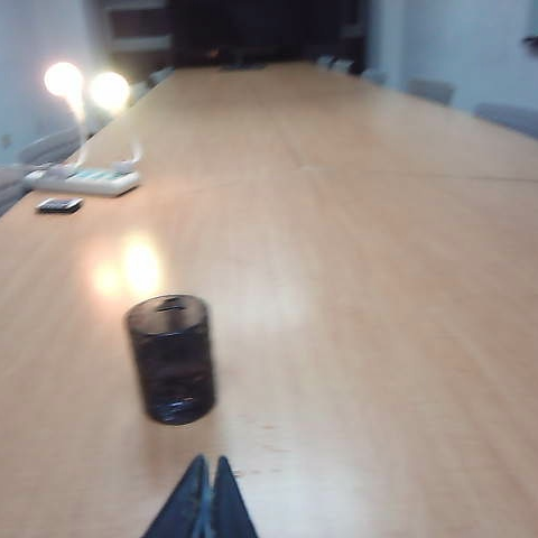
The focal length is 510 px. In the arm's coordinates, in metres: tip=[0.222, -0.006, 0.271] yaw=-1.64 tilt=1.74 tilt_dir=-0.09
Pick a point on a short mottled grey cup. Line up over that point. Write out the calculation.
Short mottled grey cup: at (173, 359)
Spot straight below the gripper: below the picture
Error right in the picture ≈ -0.086 m
Error up in the picture ≈ 0.305 m
Picture right, in the arm's axes = (cos(yaw), sin(yaw)) = (cos(-1.64), sin(-1.64)) = (-0.069, -0.998)
Picture up, in the arm's axes = (-sin(yaw), cos(yaw)) = (0.998, -0.069)
Move = error right * picture right + error up * picture up = -0.086 * (-0.069, -0.998) + 0.305 * (0.998, -0.069) = (0.310, 0.065) m
Target = tip + move = (0.222, -0.006) + (0.310, 0.065) = (0.532, 0.059) m
Distance to move = sqrt(0.310^2 + 0.065^2) = 0.317 m
Lined up before the move (within 0.02 m)? 0.317 >= 0.02, so no
